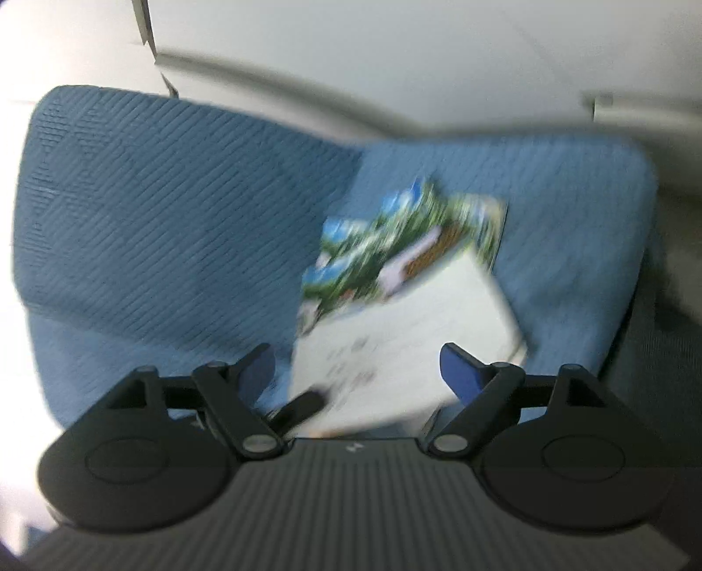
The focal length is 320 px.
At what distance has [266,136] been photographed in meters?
0.32

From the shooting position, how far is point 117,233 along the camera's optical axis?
30.5cm

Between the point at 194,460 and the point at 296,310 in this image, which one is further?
the point at 296,310

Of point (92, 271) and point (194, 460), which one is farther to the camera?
point (92, 271)

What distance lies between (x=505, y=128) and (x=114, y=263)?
49.0cm

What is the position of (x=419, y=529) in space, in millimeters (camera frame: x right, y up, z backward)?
(11, -39, -38)

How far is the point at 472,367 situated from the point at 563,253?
10.1cm

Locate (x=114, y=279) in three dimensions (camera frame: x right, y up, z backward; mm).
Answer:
(-296, -3, -334)

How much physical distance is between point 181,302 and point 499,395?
402 millimetres

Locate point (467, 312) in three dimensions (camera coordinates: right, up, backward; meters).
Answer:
(0.078, -0.023, -0.200)

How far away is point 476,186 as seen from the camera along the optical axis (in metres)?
0.21

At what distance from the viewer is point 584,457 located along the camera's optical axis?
1.73 inches

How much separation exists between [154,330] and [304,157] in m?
0.31

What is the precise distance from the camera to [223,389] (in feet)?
0.25

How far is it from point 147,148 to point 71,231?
0.14 metres

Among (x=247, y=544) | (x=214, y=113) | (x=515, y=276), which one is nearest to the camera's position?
(x=247, y=544)

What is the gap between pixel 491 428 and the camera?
0.06 meters

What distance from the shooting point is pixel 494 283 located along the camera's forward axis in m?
0.19

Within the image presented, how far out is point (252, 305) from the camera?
413mm

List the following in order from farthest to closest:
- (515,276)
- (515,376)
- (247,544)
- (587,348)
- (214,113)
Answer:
1. (214,113)
2. (515,276)
3. (587,348)
4. (515,376)
5. (247,544)

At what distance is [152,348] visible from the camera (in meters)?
0.40

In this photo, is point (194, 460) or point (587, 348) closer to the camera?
point (194, 460)

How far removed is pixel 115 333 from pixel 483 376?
0.47m
